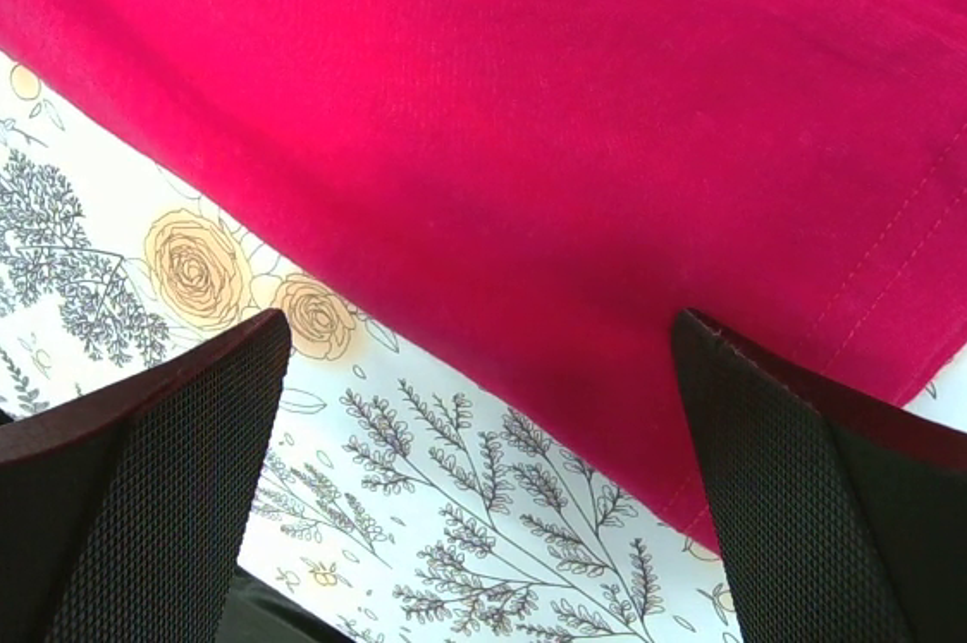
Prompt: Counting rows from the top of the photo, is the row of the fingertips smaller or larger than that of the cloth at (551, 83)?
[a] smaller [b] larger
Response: [b]

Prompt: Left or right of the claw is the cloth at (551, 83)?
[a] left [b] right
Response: [b]

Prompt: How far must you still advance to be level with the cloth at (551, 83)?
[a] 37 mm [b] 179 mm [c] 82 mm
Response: [a]

